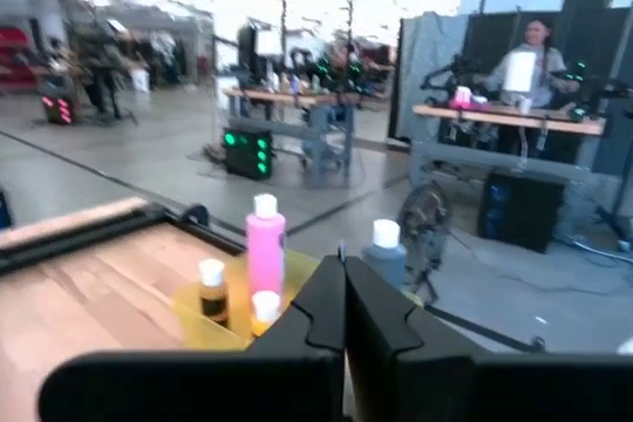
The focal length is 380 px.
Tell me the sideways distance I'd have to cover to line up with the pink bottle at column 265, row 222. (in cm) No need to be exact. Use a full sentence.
For the fingers to line up with the pink bottle at column 265, row 222, the hand should shift 7 centimetres to the left.
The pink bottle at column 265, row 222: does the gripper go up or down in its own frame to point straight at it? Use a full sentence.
In gripper coordinates, the vertical direction toward the pink bottle at column 265, row 222 is down.
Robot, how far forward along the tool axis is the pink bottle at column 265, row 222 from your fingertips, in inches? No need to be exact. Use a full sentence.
The along-axis distance from the fingertips to the pink bottle at column 265, row 222 works out to 14 inches.
